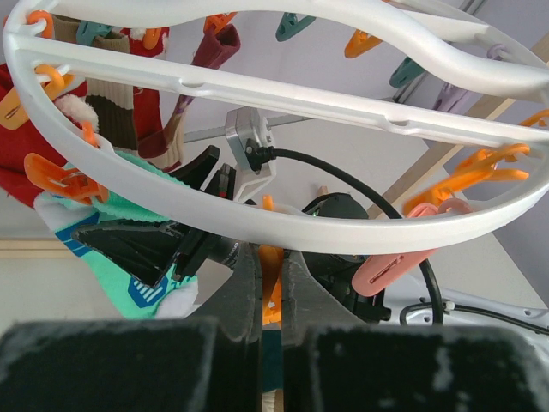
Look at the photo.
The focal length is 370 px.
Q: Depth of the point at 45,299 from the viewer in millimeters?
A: 529
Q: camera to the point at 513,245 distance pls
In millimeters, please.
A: 876
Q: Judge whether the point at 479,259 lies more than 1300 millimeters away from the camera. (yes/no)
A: No.
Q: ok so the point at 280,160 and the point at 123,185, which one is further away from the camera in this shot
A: point at 280,160
